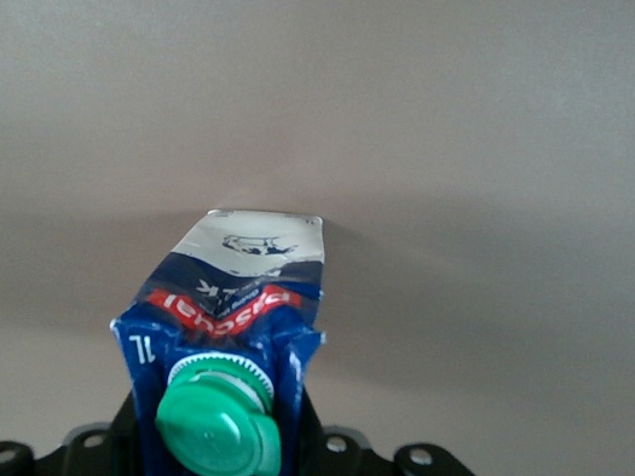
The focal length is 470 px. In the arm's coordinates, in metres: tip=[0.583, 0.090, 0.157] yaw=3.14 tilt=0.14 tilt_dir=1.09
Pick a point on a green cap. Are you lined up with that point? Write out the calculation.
Green cap: at (219, 430)
Spot straight below the gripper: (225, 405)
Offset right in the image ≈ 0.003 m
Offset up in the image ≈ 0.017 m, ignoring height (the point only appears below the landing spot because of the viewpoint)
Image right, in the arm's axes = (cos(yaw), sin(yaw)) = (cos(3.14), sin(3.14)) = (-1.000, 0.002)
Image up, in the arm's axes = (-sin(yaw), cos(yaw)) = (-0.002, -1.000)
Move = offset right × image right + offset up × image up = 0.003 × (-1.000, 0.002) + 0.017 × (-0.002, -1.000) = (-0.003, -0.017) m
Goal = tip + move = (0.583, 0.090) + (-0.003, -0.017) = (0.580, 0.073) m
Length of the move = √((-0.003)² + (-0.017)²) = 0.017 m
Lined up (within 0.02 m)? 0.017 < 0.02, so yes
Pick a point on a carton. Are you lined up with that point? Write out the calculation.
Carton: at (230, 343)
Spot straight below the gripper: (225, 405)
Offset right in the image ≈ 0.005 m
Offset up in the image ≈ 0.033 m
Image right, in the arm's axes = (cos(yaw), sin(yaw)) = (cos(3.14), sin(3.14)) = (-1.000, 0.002)
Image up, in the arm's axes = (-sin(yaw), cos(yaw)) = (-0.002, -1.000)
Move = offset right × image right + offset up × image up = 0.005 × (-1.000, 0.002) + 0.033 × (-0.002, -1.000) = (-0.005, -0.033) m
Goal = tip + move = (0.583, 0.090) + (-0.005, -0.033) = (0.578, 0.057) m
Length of the move = √((-0.005)² + (-0.033)²) = 0.033 m
Lined up (within 0.02 m)? 0.033 ≥ 0.02, so no
